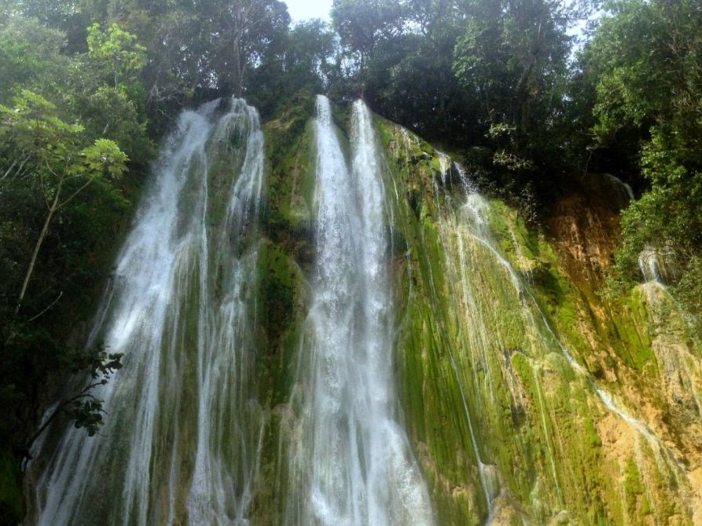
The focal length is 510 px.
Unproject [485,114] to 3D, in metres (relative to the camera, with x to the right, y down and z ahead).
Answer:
(5.51, -6.12, 21.14)

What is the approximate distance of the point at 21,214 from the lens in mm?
10430

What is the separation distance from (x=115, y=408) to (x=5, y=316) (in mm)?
3221

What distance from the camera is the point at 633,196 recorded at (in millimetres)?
17690

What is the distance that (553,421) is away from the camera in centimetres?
1129

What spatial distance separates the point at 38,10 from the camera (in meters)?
20.7

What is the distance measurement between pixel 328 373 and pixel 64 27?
1868 cm

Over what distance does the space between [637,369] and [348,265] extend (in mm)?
7758

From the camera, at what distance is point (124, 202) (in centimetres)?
1251

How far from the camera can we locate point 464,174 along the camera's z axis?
17.6 meters

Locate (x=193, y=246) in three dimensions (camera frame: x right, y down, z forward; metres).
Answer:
(-4.33, -0.44, 13.99)

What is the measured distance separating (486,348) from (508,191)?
648cm

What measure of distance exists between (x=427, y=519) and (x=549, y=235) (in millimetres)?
9641

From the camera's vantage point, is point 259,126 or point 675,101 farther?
point 259,126

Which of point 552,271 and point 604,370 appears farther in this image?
point 552,271

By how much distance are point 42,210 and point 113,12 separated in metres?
11.6

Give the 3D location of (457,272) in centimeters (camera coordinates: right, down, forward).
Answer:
(293, 27, 1412)

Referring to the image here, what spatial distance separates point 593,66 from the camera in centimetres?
1749

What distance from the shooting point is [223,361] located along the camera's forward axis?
1208 centimetres

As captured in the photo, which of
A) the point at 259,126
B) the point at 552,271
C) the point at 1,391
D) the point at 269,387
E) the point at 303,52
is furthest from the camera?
the point at 303,52

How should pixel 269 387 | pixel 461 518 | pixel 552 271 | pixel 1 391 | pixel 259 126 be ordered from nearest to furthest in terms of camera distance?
pixel 1 391 < pixel 461 518 < pixel 269 387 < pixel 552 271 < pixel 259 126

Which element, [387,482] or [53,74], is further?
[53,74]

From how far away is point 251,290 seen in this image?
532 inches
